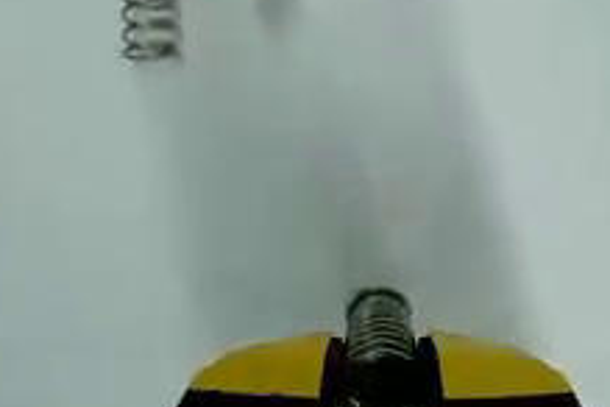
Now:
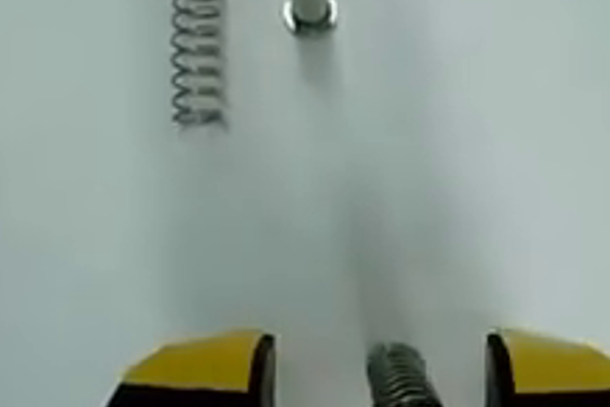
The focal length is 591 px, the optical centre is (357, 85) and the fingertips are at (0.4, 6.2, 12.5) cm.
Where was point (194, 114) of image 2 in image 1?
[145, 48]
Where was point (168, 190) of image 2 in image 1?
[124, 128]
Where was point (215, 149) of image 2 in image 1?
[170, 81]
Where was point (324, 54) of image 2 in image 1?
out of view
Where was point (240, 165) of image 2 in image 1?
[196, 97]
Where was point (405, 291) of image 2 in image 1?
[381, 227]
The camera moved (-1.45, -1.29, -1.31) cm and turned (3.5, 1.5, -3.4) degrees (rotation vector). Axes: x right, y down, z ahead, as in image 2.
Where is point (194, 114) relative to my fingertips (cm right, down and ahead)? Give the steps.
In image 1: (145, 48)
Lens distortion: small
With the camera's turn undone = (145, 48) rotated by (-3.5, -1.5, 3.4) degrees = (129, 71)
Disparity in x = 129 - 194 = -65 px
Pixels from centre = 129 - 357 = -228 px
Depth = (focal length × move right - pixels from centre × move ahead) / disparity = (591 × (-1.45) - (-228) × (-1.31)) / (-65) = (-856.95 - 298.68) / (-65) = -1155.63 / (-65) = 17.8 cm
Right of the camera ≈ -5.1 cm
Down from the camera ≈ 0.9 cm
From the fingertips = (right, down, depth) - fingertips = (-5.1, 0.9, 17.8) - (0.4, 6.2, 12.5) = (-5.5, -5.3, 5.3) cm
Would closing now pinch that exact spot? no
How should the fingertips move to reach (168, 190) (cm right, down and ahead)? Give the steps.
In image 1: (124, 128)
Lens distortion: noticeable, but triangulation still works here
With the camera's turn undone = (124, 128) rotated by (-3.5, -1.5, 3.4) degrees = (101, 151)
Disparity in x = 101 - 168 = -67 px
Pixels from centre = 101 - 357 = -256 px
Depth = (focal length × move right - pixels from centre × move ahead) / disparity = (591 × (-1.45) - (-256) × (-1.31)) / (-67) = (-856.95 - 335.36) / (-67) = -1192.31 / (-67) = 17.8 cm
Right of the camera ≈ -6.0 cm
Down from the camera ≈ 3.3 cm
From the fingertips = (right, down, depth) - fingertips = (-6.0, 3.3, 17.8) - (0.4, 6.2, 12.5) = (-6.4, -2.9, 5.3) cm
Would closing now pinch that exact spot? no
